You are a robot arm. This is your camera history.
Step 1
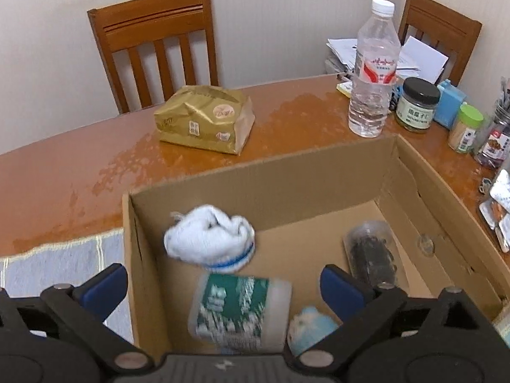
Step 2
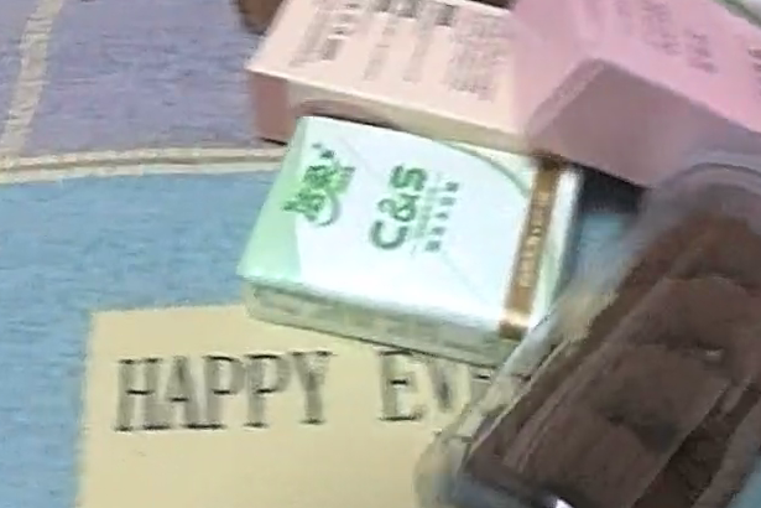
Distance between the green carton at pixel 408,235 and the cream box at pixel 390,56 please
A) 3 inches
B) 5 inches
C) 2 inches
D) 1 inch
C) 2 inches
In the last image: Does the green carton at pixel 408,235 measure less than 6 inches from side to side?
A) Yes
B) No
A) Yes
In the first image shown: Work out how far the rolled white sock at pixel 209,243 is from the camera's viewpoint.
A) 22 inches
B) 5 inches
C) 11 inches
C) 11 inches
